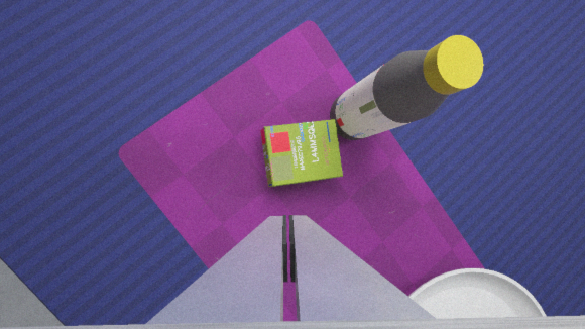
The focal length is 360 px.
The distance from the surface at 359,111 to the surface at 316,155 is 5.5 centimeters.
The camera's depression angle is 75 degrees.
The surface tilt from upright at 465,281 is 69 degrees.
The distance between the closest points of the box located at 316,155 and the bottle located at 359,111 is 0.4 centimeters.
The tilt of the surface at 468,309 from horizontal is 0 degrees.
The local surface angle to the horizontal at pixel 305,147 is 0 degrees.
